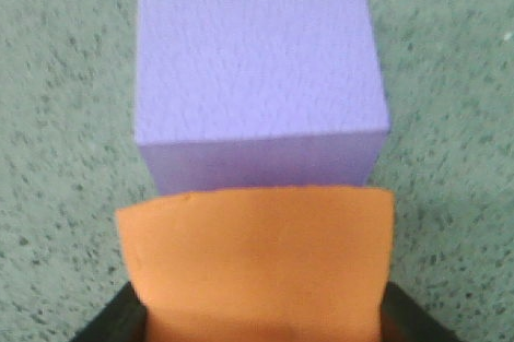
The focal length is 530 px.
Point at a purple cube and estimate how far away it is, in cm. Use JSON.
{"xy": [260, 84], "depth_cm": 13.0}
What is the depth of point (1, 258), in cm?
17.6
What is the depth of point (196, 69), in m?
0.133
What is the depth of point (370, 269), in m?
0.107
